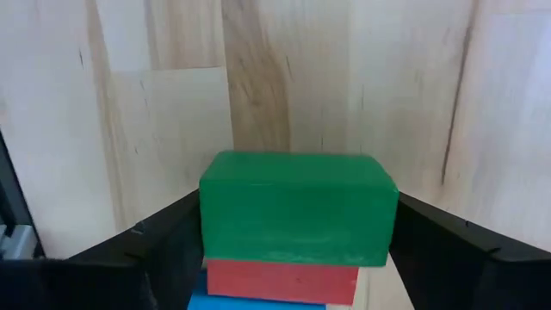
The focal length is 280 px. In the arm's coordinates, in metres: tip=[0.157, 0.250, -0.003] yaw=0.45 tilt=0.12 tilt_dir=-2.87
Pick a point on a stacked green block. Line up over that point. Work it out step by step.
Stacked green block: at (298, 207)
Going straight down, the gripper lands at: (301, 200)
Gap right in the image ≈ 0.000 m
Gap up in the image ≈ 0.010 m (as if seen from straight overhead; perspective puts the point's pixel below the landing spot)
Image right, in the arm's axes = (cos(yaw), sin(yaw)) = (cos(0.45), sin(0.45)) = (0.900, 0.435)
Image up, in the arm's axes = (-sin(yaw), cos(yaw)) = (-0.435, 0.900)
Move = gap right × image right + gap up × image up = 0.000 × (0.900, 0.435) + 0.010 × (-0.435, 0.900) = (-0.004, 0.009) m
Goal = tip + move = (0.157, 0.250) + (-0.004, 0.009) = (0.153, 0.259) m
Length of the move = √((-0.004)² + 0.009²) = 0.010 m
Already lined up (within 0.02 m)? 0.010 < 0.02, so yes
